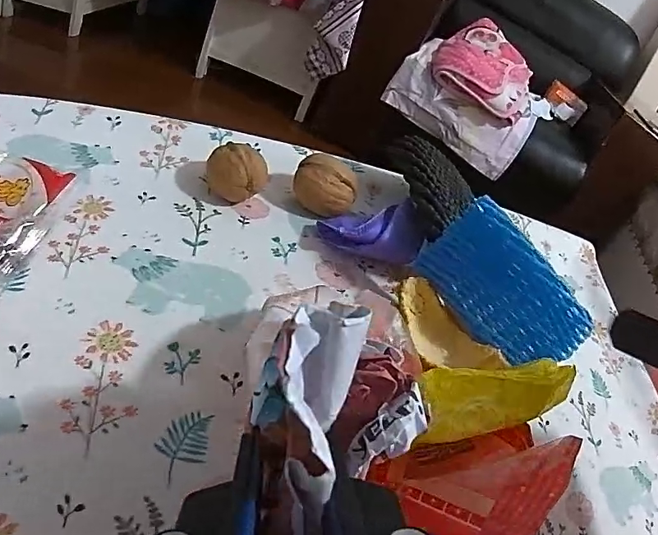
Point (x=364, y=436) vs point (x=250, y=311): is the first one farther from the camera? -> No
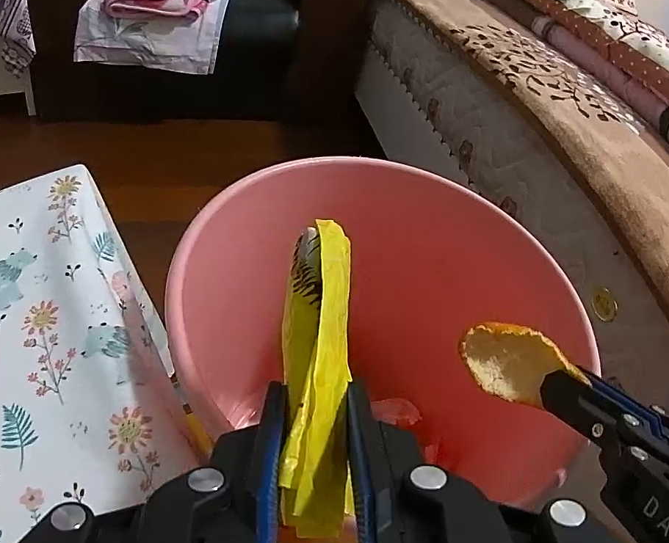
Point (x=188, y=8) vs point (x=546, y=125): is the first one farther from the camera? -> Yes
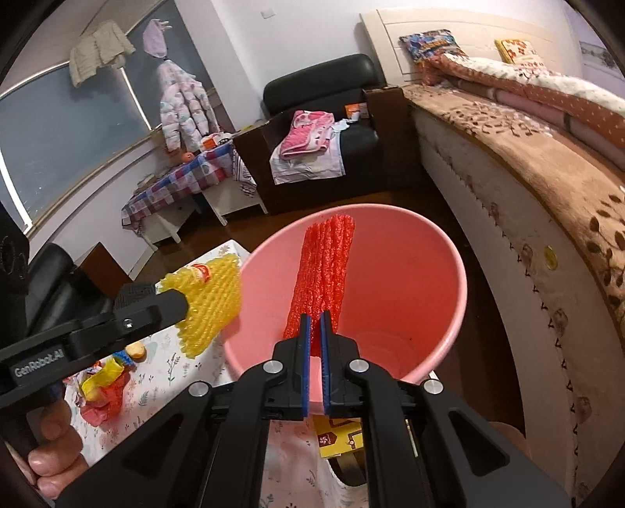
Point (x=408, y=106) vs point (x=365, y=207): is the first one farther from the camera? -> Yes
